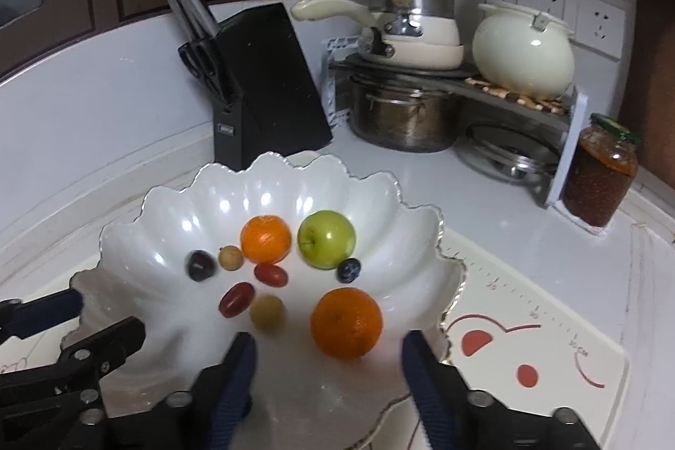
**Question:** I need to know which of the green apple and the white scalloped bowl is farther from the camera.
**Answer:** The green apple

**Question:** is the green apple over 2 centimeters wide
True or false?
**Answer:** True

